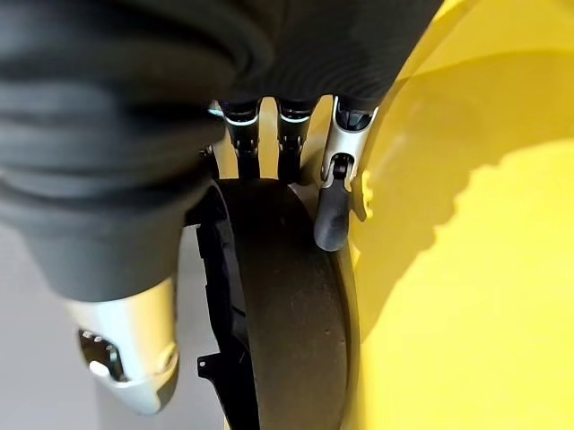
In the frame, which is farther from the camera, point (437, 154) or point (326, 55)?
point (437, 154)

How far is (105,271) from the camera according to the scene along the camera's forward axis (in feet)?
0.197

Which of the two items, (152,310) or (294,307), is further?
(294,307)

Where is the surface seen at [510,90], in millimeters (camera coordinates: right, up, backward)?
(104, 61, -124)

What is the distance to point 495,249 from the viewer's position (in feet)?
0.402

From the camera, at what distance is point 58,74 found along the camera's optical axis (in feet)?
0.126

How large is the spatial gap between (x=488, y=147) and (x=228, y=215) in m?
0.117

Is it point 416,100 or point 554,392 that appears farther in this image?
point 416,100

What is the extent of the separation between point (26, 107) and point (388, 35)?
0.071 metres

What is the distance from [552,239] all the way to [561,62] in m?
0.073

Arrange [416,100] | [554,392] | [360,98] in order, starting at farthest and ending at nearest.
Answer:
[416,100]
[554,392]
[360,98]

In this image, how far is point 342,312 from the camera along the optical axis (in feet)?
0.455

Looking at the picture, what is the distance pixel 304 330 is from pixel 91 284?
84mm

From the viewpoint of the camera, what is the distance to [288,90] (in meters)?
0.078

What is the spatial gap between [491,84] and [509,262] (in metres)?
0.080

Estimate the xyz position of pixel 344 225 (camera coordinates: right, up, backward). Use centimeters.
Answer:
(3.0, 0.1, -11.9)

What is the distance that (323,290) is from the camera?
0.130 metres

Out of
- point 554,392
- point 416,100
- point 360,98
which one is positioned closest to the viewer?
point 360,98

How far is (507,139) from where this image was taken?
122mm

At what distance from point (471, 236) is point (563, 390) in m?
0.067

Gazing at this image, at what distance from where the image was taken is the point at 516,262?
11.9 centimetres

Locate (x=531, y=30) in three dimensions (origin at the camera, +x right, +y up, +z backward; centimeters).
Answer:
(11.4, 8.8, -12.2)

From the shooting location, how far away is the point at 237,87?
7.1cm
